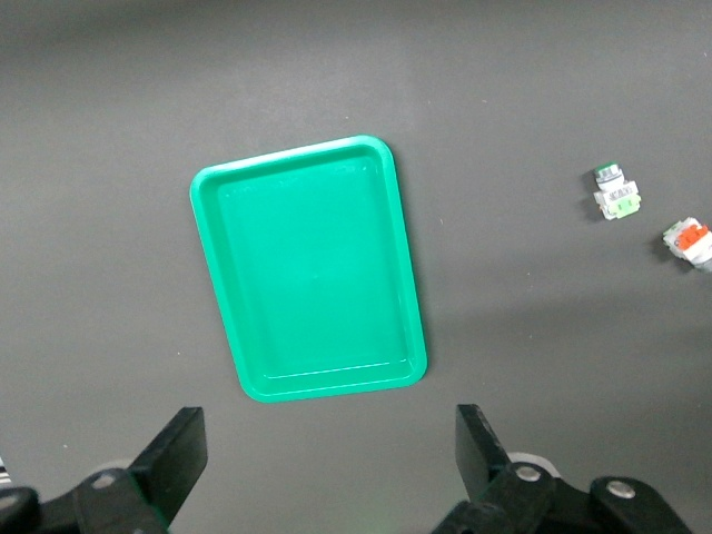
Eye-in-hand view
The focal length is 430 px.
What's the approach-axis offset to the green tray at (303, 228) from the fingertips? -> 41.8 cm forward.
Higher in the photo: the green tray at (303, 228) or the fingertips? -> The green tray at (303, 228) is higher in the photo.
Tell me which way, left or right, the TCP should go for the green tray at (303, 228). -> Left, that's it.
